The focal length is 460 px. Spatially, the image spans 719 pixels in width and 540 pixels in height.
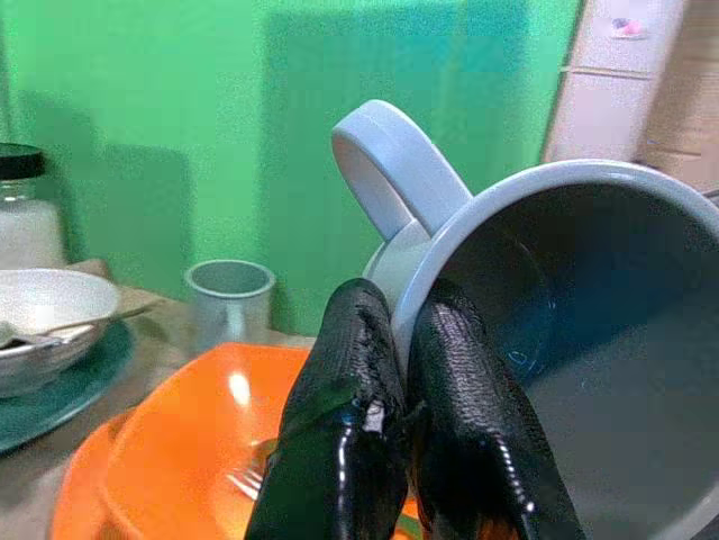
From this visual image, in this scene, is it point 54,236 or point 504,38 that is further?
point 54,236

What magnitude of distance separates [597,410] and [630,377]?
0.54 inches

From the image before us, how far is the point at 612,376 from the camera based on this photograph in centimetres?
12.3

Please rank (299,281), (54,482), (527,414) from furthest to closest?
(299,281) → (54,482) → (527,414)

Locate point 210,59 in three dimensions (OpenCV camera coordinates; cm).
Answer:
(-14.5, -19.9, 44.0)

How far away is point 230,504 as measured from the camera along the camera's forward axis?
0.270 metres

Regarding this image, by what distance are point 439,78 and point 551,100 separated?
0.088 meters

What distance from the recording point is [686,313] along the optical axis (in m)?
0.100

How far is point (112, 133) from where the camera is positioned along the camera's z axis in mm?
503

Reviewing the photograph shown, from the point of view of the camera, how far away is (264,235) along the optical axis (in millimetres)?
468

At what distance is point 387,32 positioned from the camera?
14.75 inches

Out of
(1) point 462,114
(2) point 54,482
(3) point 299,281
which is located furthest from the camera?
(3) point 299,281

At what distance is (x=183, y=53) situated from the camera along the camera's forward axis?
44.8cm

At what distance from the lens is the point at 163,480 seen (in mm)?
250

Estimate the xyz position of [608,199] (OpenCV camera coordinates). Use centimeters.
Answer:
(4.7, -1.2, 8.6)

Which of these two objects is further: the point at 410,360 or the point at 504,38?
the point at 504,38

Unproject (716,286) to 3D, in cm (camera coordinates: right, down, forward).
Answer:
(6.9, 0.4, 8.8)

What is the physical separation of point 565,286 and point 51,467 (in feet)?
1.099

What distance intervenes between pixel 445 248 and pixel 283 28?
1.312 ft

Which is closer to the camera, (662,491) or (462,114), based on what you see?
(662,491)

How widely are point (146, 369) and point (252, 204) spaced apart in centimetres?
18.4

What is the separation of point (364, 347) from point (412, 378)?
0.034 feet

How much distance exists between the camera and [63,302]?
41.6 cm
